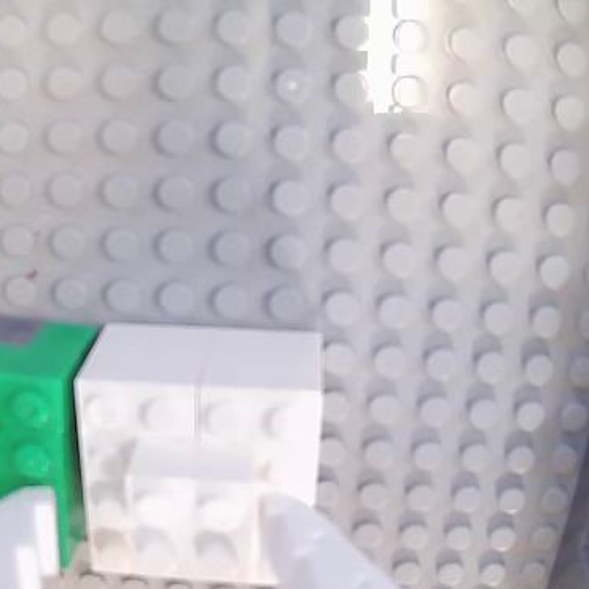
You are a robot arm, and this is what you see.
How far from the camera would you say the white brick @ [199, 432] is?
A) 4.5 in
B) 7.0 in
A
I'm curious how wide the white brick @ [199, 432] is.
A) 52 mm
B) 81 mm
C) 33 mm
C
